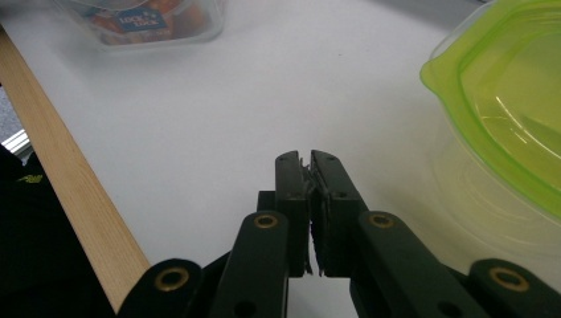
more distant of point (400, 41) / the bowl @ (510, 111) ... Point (400, 41)
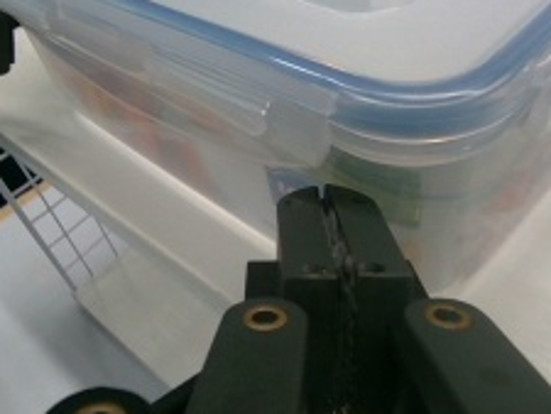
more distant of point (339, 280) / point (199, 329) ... Point (199, 329)
